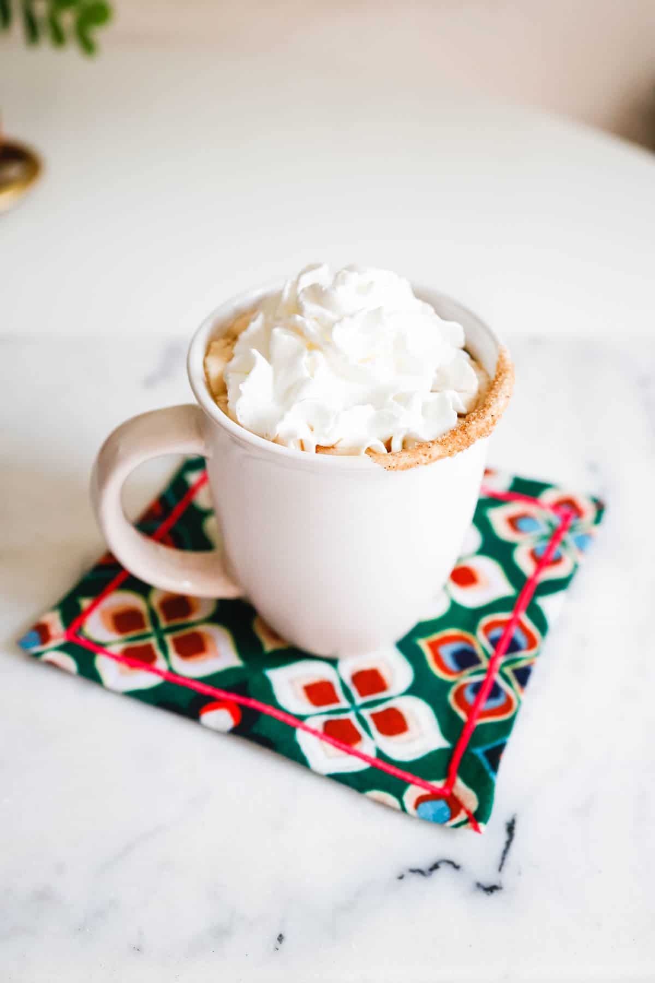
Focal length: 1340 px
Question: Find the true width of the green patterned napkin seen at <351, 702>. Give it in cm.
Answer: 11.4 centimetres.

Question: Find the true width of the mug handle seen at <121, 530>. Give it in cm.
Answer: 3.9 centimetres.

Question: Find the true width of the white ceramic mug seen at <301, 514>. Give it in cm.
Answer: 11.1 centimetres.

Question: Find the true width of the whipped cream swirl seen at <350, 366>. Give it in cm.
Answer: 7.3 centimetres.

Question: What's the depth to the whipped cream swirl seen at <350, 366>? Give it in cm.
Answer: 38.4 centimetres.

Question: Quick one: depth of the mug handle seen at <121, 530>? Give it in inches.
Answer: 16.4 inches.

